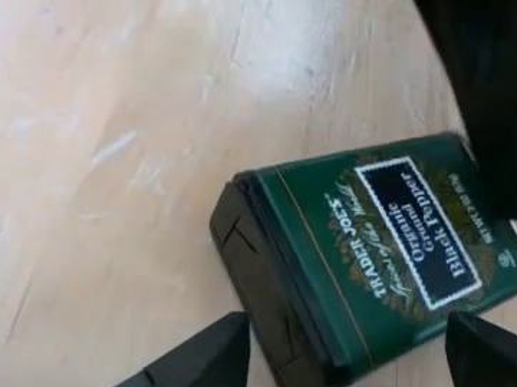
Q1. Please estimate the real-world length of the green tin, taking its longest visible dimension. Tell me briefly.
A1. I'd put the green tin at 8 cm.

Q2. For a two-finger grasp, how wide is the green tin? Tell me briefly.
A2. 5 cm, roughly.

